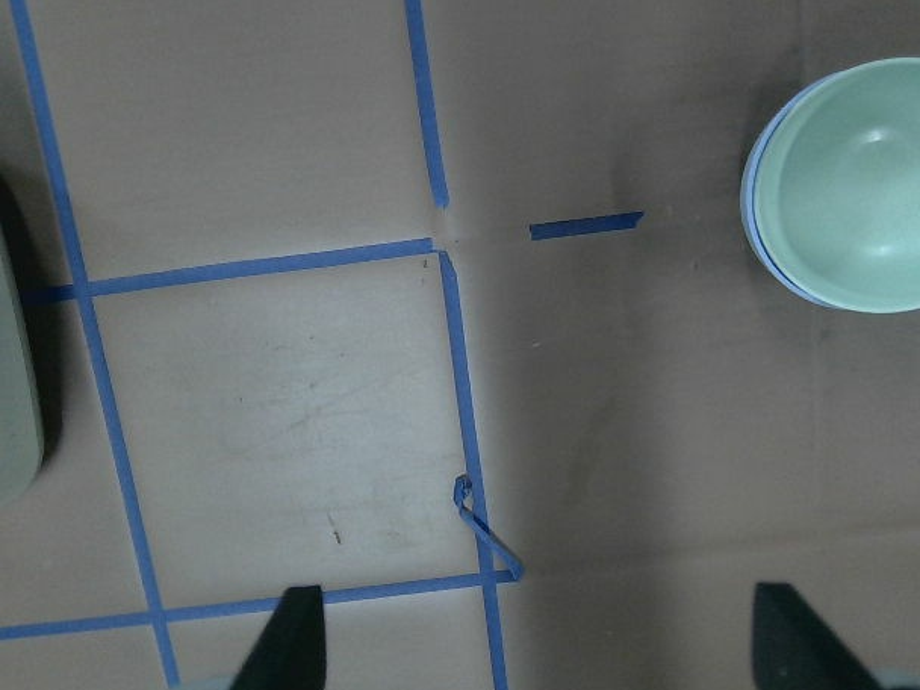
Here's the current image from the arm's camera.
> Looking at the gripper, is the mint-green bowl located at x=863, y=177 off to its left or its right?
Right
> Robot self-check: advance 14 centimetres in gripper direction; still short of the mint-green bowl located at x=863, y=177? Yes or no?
Yes
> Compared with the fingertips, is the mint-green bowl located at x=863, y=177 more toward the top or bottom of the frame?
Top
